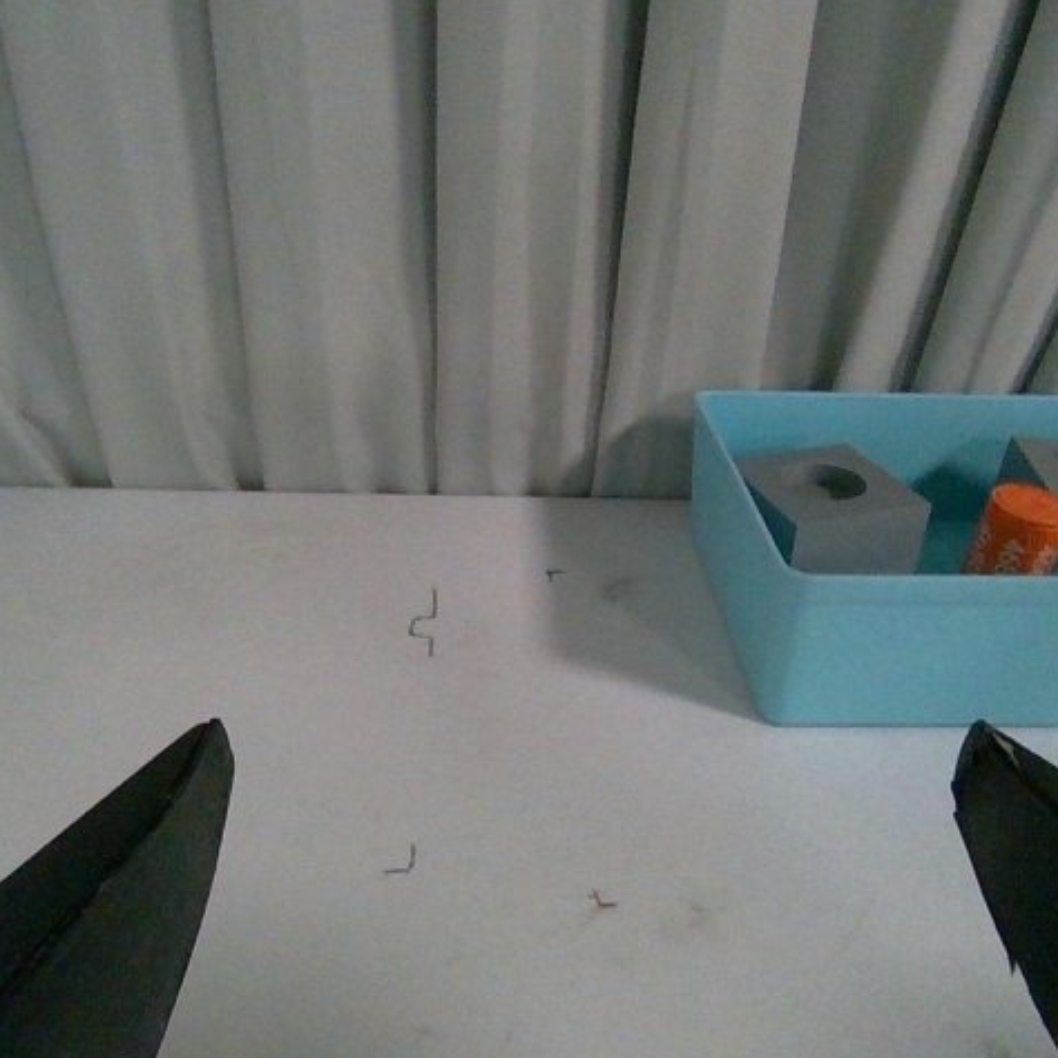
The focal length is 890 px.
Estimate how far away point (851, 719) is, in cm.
47.8
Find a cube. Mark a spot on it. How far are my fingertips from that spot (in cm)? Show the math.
Where the fingertips would meet: at (573, 732), depth ≈ 10.2 cm
Cube: at (835, 510), depth ≈ 50.2 cm
Ahead = object depth - fingertip depth = 50.2 - 10.2 = 40.0 cm
Right of the fingertips ≈ 18.4 cm
Down from the fingertips ≈ -4.1 cm
Total distance = √(ahead² + right² + down²) = √(40.0² + 18.4² + (-4.1)²) = 44.2 cm
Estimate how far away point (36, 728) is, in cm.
47.7
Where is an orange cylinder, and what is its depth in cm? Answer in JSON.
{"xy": [1023, 530], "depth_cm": 49.0}
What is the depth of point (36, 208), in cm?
57.4
